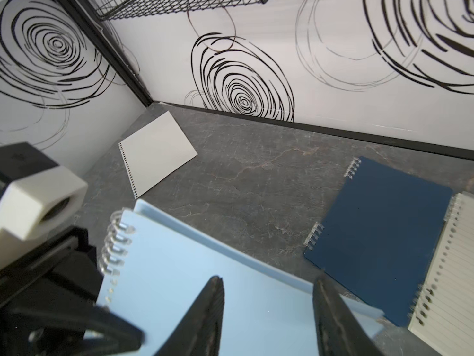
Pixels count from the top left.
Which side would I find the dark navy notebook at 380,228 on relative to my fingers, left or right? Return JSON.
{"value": "right"}
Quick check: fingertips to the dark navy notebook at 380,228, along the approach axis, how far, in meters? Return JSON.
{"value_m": 0.203}
